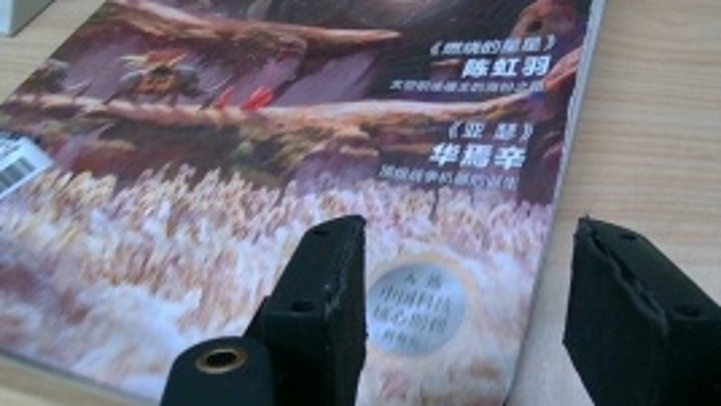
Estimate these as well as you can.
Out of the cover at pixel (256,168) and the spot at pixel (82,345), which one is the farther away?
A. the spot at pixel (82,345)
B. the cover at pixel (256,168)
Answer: B
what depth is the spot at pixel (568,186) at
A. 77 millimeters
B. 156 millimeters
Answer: B
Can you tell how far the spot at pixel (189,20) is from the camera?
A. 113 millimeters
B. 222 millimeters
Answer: B
